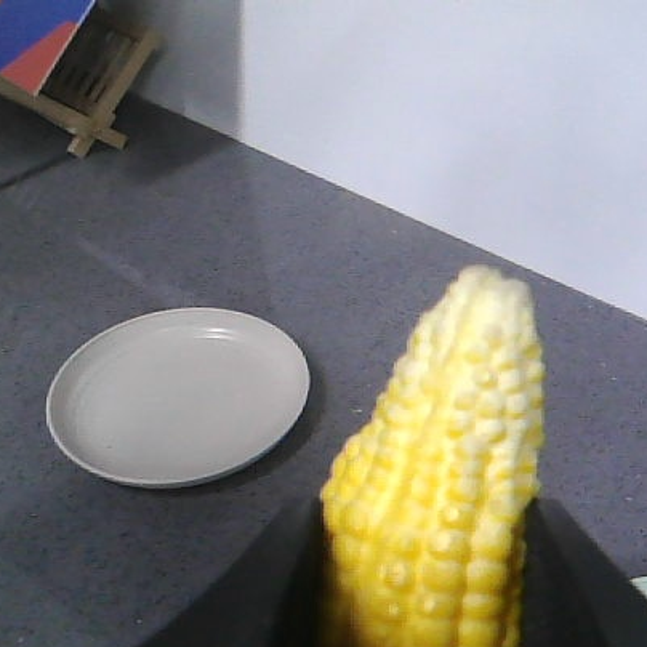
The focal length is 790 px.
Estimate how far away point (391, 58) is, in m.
0.80
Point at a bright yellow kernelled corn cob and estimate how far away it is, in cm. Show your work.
Location: (429, 489)
Endpoints: (326, 515), (523, 522)
Size in the image = sqrt((523 - 326)**2 + (522 - 515)**2) = 197 px
Physical size ~ 2.7 cm
Depth = focal length * physical size / size in the image = 790 * 2.7 / 197 = 10.8 cm
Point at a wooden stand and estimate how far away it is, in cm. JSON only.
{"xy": [109, 52], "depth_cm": 100.9}
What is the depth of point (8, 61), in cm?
82.9
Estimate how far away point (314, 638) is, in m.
0.08
